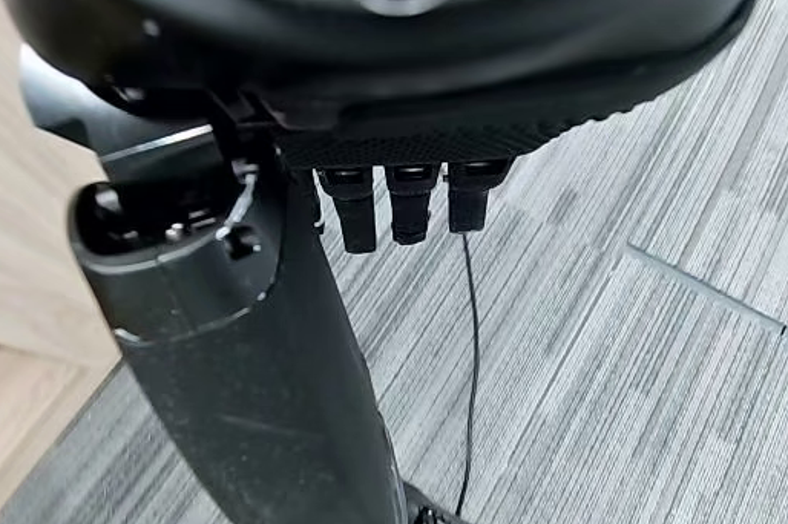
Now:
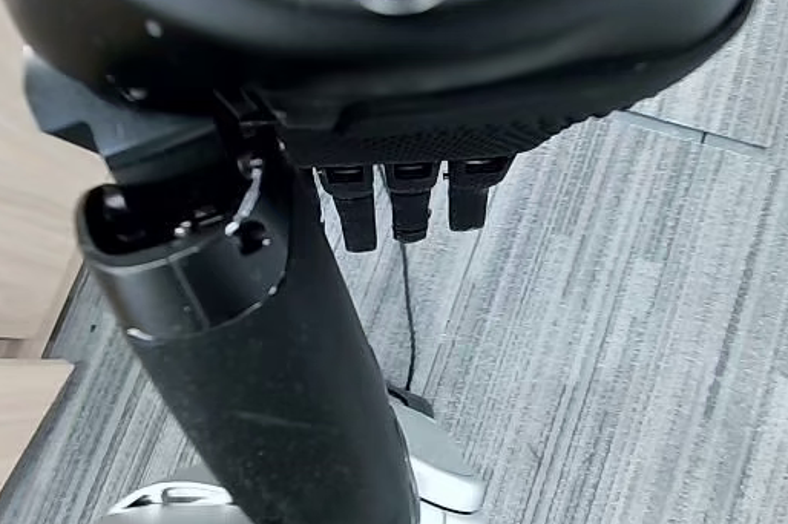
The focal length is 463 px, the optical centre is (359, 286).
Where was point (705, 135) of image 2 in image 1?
[785, 329]
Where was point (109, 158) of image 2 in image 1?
on the gripper
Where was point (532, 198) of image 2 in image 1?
[615, 348]
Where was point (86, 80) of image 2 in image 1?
on the gripper
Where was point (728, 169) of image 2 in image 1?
out of view
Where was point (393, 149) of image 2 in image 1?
on the gripper
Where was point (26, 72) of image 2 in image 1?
on the gripper
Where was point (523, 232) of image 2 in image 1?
[601, 379]
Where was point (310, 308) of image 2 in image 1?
on the gripper
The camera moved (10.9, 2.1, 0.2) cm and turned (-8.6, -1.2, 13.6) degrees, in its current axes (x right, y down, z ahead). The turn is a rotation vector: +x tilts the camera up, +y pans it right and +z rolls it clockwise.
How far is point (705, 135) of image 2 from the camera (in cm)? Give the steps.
Match in image 1: (785, 329)
Lens distortion: small
With the camera's turn undone = (785, 329) rotated by (8.6, 1.2, -13.6) degrees = (799, 154)
Disparity in x = 799 − 705 = 94 px
Pixels from centre = 799 − 359 = 440 px
Depth = (focal length × move right − pixels from centre × move ahead) ÷ disparity = (463 × 10.9 − 440 × 0.2) ÷ 94 = (5046.7 − 88) ÷ 94 = 4958.7 ÷ 94 = 52.8 cm
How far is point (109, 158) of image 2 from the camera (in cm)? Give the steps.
Match in image 1: it moves with the camera, so can't triangulate
Depth by eye ≈ 6.2 cm
